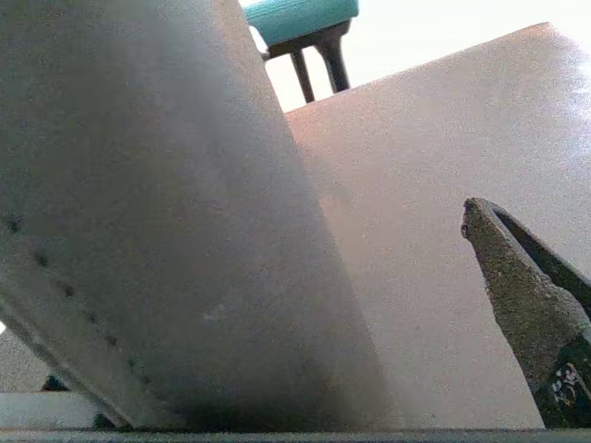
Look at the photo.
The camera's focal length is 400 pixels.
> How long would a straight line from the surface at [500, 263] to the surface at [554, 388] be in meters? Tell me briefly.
Just about 0.030 m.
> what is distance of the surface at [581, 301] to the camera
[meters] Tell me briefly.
Depth: 0.082 m.
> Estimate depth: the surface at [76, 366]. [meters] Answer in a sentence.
That's 0.055 m.
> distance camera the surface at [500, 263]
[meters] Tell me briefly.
About 0.099 m from the camera.
